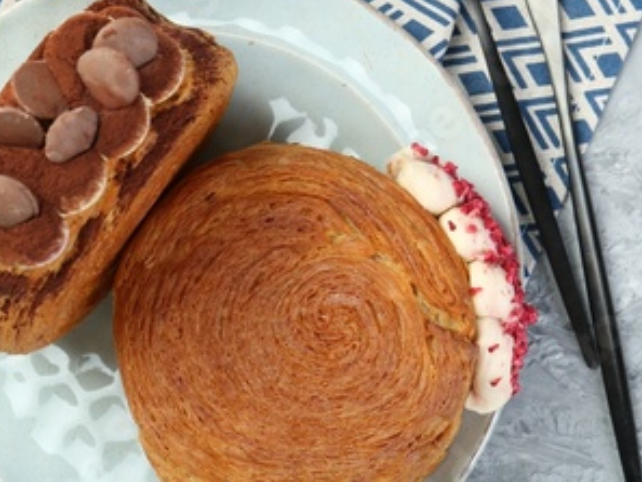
The pink crumb topping at pixel <493, 258> lies at a distance from the black fork handle at pixel <535, 184> of about 5 cm.
The true length of the pink crumb topping, not its pixel size, is 9 cm.
As far as I can tell, the black fork handle at pixel <535, 184> is 73 cm from the camera.
